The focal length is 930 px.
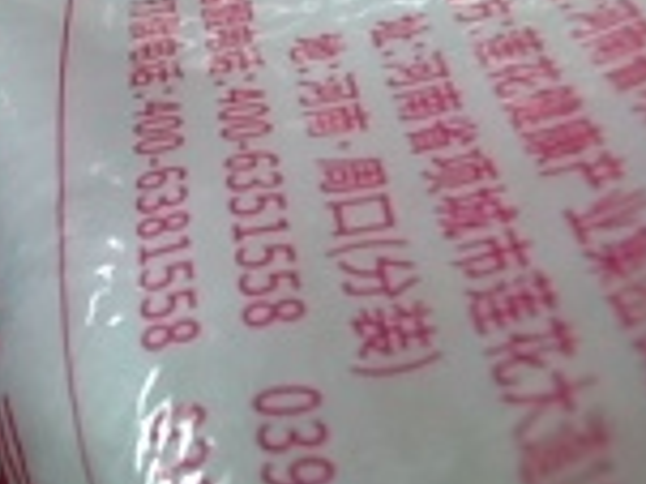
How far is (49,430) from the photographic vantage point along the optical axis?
0.238 feet

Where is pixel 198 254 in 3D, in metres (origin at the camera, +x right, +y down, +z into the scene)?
(-0.010, 0.001, 0.076)

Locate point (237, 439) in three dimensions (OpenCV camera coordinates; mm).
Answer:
(-6, 14, 67)

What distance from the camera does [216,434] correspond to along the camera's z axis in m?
0.067

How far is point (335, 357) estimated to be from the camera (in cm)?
7.0

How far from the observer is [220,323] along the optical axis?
72 mm

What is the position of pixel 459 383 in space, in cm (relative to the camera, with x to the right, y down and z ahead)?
(0.9, 1.0, 6.8)

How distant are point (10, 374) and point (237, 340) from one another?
0.021m

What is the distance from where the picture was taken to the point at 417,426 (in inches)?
2.62

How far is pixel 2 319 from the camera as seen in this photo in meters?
0.079

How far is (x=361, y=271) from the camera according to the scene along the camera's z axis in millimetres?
74

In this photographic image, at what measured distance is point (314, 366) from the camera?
0.228 ft

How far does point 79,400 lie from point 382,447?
24 millimetres

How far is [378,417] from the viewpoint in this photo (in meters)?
0.067
